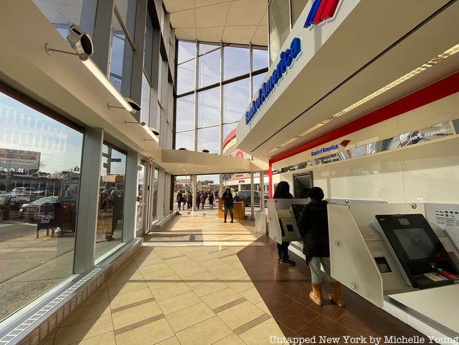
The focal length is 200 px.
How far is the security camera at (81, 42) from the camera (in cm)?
176.1
